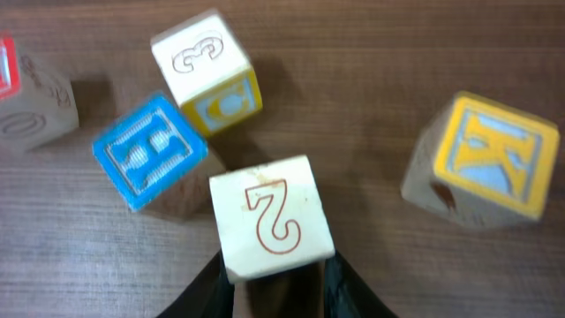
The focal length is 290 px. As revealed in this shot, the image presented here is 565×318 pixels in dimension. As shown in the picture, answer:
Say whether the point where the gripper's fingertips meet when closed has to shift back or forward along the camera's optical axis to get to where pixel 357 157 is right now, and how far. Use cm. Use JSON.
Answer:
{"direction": "forward", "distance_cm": 2.5}

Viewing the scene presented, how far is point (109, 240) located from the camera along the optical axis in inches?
4.52

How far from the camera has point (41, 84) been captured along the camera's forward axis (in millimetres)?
119

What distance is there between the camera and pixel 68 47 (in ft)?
0.503

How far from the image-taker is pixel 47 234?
117 mm

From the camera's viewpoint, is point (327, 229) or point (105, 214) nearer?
point (327, 229)

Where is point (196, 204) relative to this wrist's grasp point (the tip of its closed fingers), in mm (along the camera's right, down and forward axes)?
(-32, -17, 18)

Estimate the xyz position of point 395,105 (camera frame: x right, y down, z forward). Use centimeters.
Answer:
(5.1, -2.3, 12.7)

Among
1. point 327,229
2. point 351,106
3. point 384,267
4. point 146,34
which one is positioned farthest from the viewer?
point 146,34

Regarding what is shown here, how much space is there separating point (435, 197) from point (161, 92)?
0.126 metres

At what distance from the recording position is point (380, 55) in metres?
0.137

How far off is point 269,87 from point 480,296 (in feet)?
0.380

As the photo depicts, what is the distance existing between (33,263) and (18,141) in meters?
0.054

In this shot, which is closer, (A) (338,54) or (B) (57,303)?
(B) (57,303)

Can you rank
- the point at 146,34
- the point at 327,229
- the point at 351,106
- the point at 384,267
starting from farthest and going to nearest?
the point at 146,34 → the point at 351,106 → the point at 384,267 → the point at 327,229

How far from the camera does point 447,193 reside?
90 millimetres

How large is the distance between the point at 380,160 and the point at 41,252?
0.143m

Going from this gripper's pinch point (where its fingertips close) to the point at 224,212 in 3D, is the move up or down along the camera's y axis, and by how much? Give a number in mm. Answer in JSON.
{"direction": "up", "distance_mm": 20}

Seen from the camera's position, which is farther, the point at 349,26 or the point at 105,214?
the point at 349,26

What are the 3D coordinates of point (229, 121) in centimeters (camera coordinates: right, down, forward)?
(-2.2, -1.6, 12.4)

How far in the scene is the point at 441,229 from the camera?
107 millimetres

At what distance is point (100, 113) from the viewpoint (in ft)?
0.448

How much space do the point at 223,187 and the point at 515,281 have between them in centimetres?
10.6

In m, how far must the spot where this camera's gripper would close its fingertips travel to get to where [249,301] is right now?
0.021

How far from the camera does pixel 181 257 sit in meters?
0.110

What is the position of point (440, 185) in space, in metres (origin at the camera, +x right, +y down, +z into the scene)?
(0.050, 0.009, 0.088)

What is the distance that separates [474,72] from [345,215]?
9.0cm
